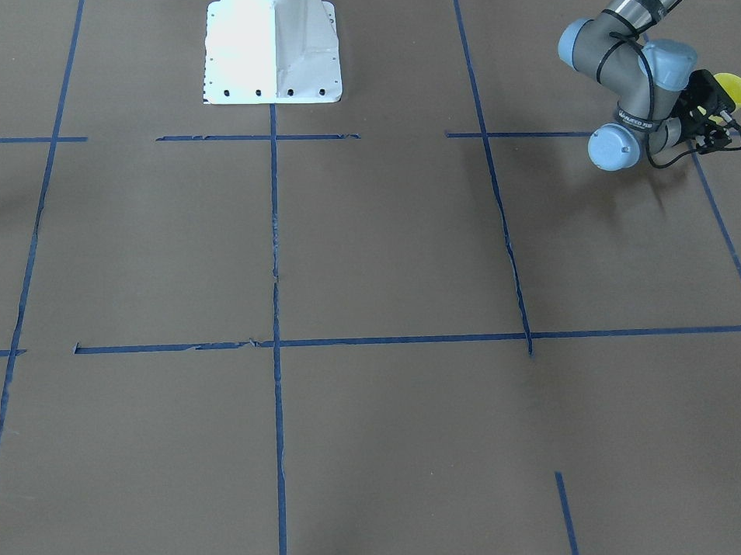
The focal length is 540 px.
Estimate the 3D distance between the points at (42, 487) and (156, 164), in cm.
55.0
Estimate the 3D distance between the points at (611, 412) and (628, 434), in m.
0.037
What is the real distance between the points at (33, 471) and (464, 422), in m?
0.620
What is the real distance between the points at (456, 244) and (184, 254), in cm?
46.1
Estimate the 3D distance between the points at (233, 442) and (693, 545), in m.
0.656
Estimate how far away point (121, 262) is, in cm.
88.1
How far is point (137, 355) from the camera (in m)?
0.816
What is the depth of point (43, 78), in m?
1.030
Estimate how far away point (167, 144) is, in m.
0.976
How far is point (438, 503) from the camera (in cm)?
75.1
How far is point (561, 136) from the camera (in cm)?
102.4
